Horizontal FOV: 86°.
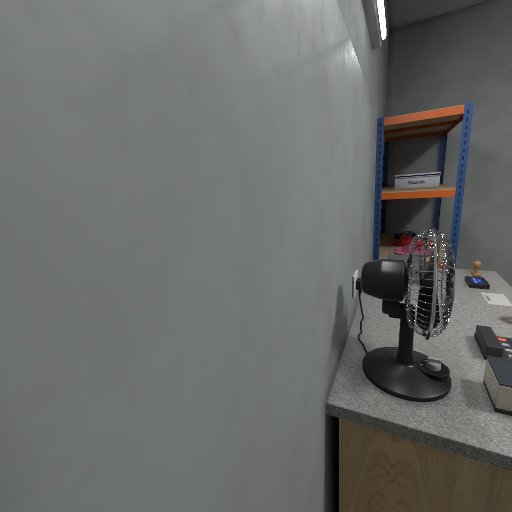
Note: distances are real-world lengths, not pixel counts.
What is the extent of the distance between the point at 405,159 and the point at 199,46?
2625 millimetres

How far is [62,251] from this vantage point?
0.123m

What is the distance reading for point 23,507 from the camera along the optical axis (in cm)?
11.5

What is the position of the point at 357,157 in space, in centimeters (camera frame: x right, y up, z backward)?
(35.6, 34.6, -95.1)

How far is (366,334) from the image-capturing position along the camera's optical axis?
932 millimetres

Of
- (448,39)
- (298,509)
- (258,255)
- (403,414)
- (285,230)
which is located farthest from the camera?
(448,39)

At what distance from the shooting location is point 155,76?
0.165 metres

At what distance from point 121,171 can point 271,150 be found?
0.208 metres

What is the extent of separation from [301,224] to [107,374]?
13.45 inches

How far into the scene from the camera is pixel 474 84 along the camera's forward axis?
203.4 cm

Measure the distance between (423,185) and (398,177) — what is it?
0.177m

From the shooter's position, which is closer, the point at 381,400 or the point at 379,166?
the point at 381,400

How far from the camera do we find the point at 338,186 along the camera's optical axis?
678 mm

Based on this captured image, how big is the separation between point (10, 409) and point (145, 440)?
0.288 feet

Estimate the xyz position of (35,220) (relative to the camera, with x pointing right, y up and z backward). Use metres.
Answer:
(-0.092, 0.015, -0.114)

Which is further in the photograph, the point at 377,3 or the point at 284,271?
the point at 377,3

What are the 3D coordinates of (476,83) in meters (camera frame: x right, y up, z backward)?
(1.649, 1.290, -2.028)

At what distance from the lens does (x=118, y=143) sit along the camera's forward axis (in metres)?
0.145

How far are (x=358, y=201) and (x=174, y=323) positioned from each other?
3.239ft

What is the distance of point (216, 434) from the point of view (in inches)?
9.56

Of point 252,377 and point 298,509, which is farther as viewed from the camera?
point 298,509

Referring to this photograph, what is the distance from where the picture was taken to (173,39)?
17.6cm

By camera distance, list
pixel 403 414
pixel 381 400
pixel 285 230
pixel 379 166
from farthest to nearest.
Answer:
pixel 379 166 → pixel 381 400 → pixel 403 414 → pixel 285 230
